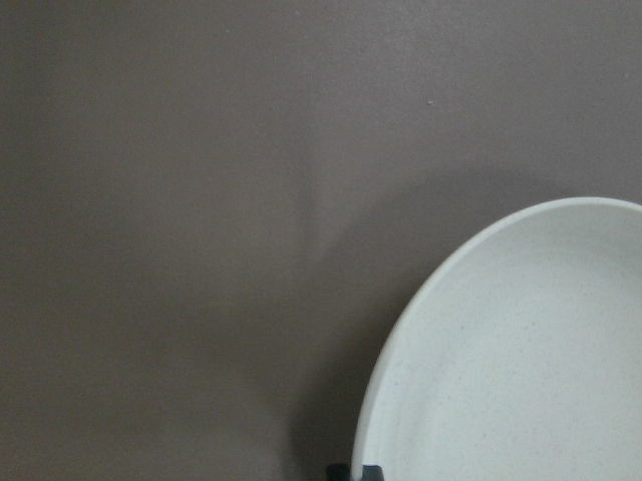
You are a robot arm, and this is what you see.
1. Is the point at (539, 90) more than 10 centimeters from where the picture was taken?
Yes.
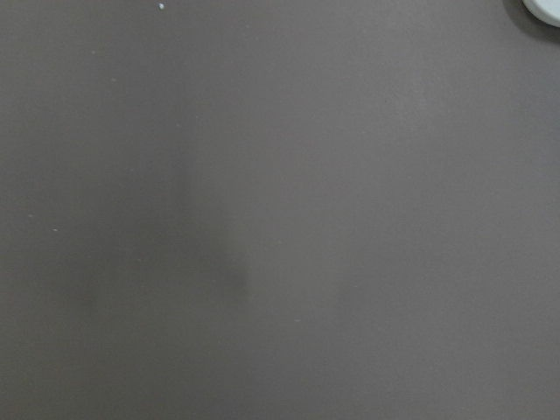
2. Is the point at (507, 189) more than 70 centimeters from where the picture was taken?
No.
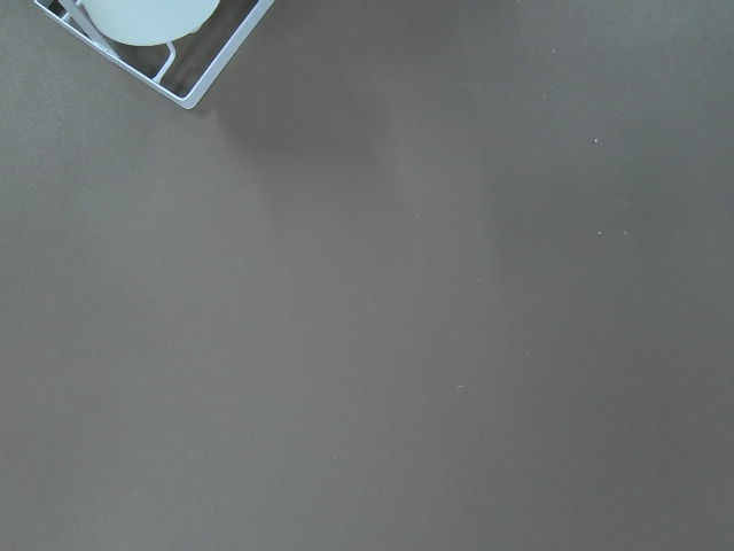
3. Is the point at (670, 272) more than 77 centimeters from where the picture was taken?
No.
